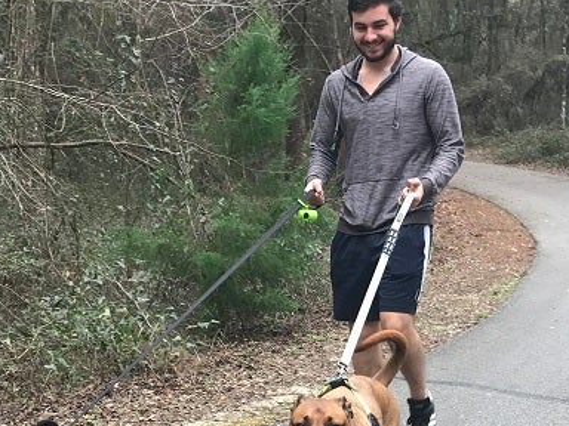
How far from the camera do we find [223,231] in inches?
314

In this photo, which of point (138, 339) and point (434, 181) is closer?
point (434, 181)

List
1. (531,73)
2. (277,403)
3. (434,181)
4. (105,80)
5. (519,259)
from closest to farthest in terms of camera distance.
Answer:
(434,181) → (277,403) → (105,80) → (519,259) → (531,73)

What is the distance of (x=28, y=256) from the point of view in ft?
23.0

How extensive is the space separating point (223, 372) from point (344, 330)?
1.82 m

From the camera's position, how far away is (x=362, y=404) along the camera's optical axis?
335cm

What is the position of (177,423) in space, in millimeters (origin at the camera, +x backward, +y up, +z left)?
(-5938, -1322, 667)

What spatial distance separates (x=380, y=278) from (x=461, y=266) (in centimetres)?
910

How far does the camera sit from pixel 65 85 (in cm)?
803

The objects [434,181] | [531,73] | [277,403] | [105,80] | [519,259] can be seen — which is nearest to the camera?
[434,181]

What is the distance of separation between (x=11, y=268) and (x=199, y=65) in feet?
9.45

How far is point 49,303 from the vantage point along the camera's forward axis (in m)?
7.06

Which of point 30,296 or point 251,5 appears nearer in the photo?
point 30,296

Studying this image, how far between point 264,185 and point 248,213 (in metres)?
0.45

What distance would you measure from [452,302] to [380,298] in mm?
5725

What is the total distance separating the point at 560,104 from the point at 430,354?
26343 millimetres

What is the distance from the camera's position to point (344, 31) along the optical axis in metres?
17.4

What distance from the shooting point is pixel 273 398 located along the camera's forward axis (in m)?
6.40

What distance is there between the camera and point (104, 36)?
8153 mm

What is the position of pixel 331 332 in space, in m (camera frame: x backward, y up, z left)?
(-8.86, -1.13, -0.44)

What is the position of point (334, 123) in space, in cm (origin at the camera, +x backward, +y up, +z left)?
(-468, 44, -25)

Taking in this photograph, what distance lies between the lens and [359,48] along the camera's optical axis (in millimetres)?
4464

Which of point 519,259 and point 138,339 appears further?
point 519,259
